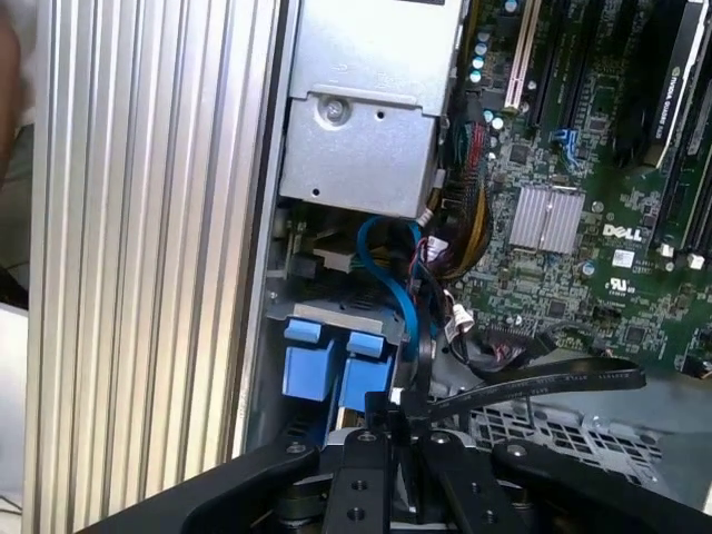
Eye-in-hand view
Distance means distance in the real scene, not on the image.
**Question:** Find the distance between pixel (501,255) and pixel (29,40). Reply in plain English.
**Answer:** Measured point to point, pixel (501,255) and pixel (29,40) are 0.625 m apart.

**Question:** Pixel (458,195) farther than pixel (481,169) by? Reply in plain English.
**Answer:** With pixel (481,169) set to zero depth, pixel (458,195) sits at 0.065 m.

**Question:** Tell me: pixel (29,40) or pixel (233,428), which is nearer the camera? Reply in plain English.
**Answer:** When pixel (29,40) and pixel (233,428) are compared by distance to the camera, the closer is pixel (233,428).

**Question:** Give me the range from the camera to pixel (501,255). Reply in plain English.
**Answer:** Pixel (501,255) lies at roughly 0.325 m from the camera.

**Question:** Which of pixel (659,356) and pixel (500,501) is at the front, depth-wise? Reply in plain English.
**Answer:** Of pixel (659,356) and pixel (500,501), the one in front from the camera's view is pixel (500,501).

